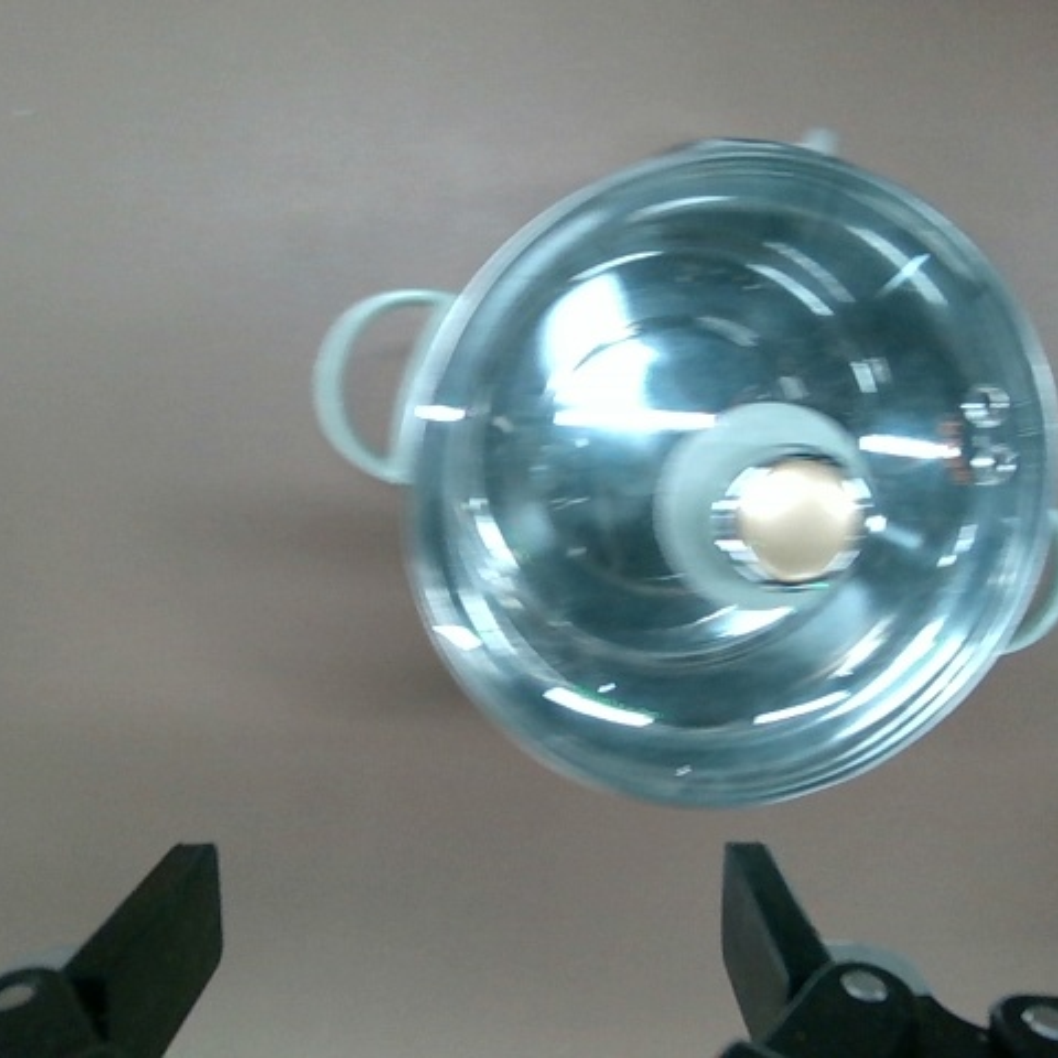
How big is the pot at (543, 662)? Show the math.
Actual span: about 24.6 cm
Edges: (425, 632), (1028, 324)
Apparent span = sqrt((1028 - 425)^2 + (632 - 324)^2) = 677 px
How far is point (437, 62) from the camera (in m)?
0.400
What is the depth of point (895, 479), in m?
0.345
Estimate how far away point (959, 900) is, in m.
0.508
